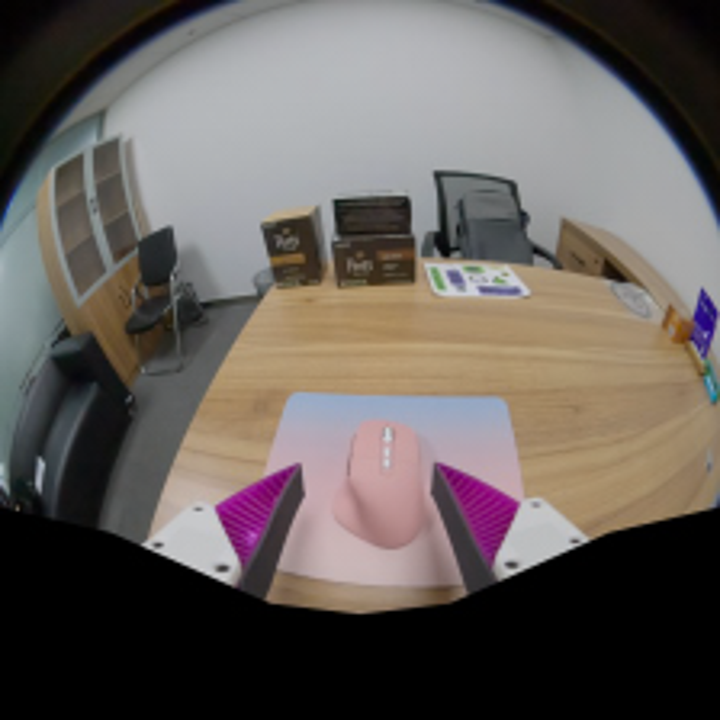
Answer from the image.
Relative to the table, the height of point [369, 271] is 34 millimeters.
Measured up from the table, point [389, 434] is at 34 millimeters.
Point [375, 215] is 137 millimeters above the table.
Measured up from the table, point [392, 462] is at 38 millimeters.
